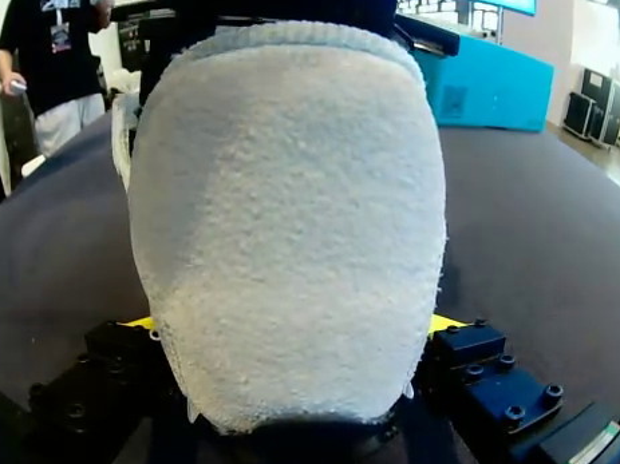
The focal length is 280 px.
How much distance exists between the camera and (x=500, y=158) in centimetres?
28.2

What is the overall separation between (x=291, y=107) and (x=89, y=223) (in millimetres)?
237

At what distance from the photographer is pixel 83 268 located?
152mm

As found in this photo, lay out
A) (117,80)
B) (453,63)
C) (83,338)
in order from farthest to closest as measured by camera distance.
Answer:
(117,80) → (453,63) → (83,338)

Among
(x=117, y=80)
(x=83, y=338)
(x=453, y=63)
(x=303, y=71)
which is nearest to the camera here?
(x=303, y=71)

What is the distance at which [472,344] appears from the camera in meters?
0.067

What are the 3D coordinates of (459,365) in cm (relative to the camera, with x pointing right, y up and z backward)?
(4.3, -3.9, -6.6)

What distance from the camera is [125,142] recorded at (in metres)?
0.091

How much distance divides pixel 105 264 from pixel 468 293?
0.232m

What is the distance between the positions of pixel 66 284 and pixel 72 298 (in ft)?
0.060

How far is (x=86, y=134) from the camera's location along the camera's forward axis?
0.404 m

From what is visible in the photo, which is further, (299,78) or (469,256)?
(469,256)

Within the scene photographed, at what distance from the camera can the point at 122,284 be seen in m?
0.145

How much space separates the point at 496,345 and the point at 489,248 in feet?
0.411

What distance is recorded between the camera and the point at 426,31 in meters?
0.068

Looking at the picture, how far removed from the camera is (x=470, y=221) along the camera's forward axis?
19.2 cm

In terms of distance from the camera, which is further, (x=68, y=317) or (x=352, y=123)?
(x=68, y=317)

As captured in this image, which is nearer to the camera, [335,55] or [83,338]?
[335,55]

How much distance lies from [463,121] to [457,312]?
344mm

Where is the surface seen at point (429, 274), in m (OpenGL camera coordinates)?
(0.027, -0.010, -0.060)

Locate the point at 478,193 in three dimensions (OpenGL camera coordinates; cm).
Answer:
(15.4, 3.2, -22.2)

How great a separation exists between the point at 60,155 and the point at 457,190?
0.573 m

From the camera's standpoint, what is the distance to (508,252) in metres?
0.164
